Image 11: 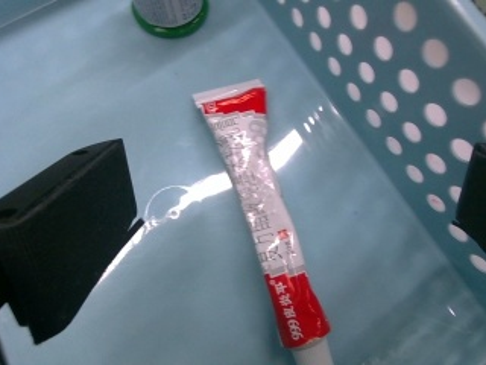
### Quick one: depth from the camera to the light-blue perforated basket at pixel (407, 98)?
4.5 in

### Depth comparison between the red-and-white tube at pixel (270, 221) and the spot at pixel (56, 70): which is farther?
The spot at pixel (56, 70)

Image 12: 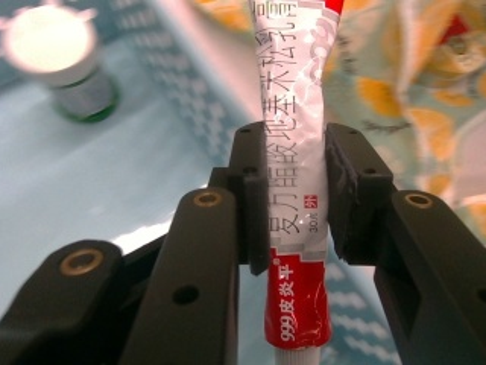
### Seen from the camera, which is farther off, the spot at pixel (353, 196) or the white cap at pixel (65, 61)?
The white cap at pixel (65, 61)

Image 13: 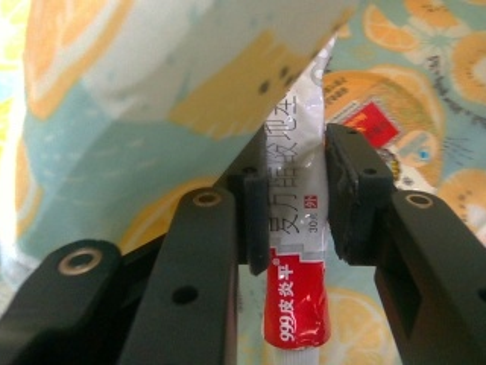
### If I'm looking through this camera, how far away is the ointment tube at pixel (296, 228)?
3.6 in

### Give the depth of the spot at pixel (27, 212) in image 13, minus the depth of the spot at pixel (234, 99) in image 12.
-2.2 in

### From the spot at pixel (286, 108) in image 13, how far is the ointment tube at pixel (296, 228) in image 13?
1.3 in

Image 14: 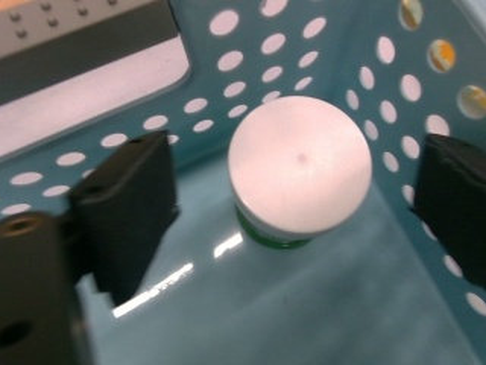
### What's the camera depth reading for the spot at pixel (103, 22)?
2.9 in

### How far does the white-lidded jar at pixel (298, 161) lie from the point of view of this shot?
3.6 in

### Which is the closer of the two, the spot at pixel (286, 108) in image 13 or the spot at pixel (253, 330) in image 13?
The spot at pixel (286, 108) in image 13

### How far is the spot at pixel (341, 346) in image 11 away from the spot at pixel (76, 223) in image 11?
4.8 in

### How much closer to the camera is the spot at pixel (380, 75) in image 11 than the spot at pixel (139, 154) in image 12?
3.7 in

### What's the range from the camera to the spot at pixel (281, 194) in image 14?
3.5 in

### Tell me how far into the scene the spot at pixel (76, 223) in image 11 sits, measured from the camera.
2.7 in

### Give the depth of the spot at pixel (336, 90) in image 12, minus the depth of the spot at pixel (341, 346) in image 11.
2.3 in

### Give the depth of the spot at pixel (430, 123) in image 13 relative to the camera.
5.3 in

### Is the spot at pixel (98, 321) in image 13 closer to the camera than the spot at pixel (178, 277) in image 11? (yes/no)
Yes

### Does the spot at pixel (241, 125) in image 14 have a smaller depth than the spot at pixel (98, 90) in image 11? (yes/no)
Yes

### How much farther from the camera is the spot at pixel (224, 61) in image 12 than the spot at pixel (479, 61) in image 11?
6.1 in

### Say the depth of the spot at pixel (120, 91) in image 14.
6.3 in

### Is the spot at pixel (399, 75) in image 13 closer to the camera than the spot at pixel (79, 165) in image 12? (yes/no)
Yes

